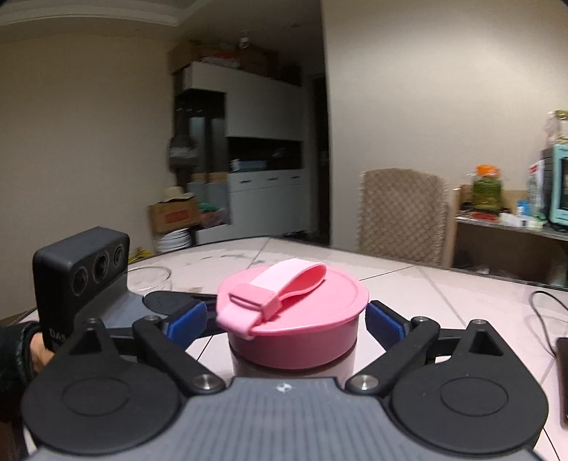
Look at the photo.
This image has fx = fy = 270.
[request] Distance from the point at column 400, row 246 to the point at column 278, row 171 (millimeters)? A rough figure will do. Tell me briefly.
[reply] That's roughly 2035 millimetres.
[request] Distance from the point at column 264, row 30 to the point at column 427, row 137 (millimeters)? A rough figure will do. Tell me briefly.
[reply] That's roughly 1951 millimetres.
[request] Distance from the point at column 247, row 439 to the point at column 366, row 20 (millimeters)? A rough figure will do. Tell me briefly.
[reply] That's roughly 1724 millimetres.
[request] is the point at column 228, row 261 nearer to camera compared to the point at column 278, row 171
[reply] Yes
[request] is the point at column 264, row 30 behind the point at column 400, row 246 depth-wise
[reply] Yes
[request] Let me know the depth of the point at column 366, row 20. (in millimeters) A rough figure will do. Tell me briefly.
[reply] Roughly 1136 millimetres from the viewpoint.
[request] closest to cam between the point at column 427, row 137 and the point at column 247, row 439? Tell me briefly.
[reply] That's the point at column 247, row 439.
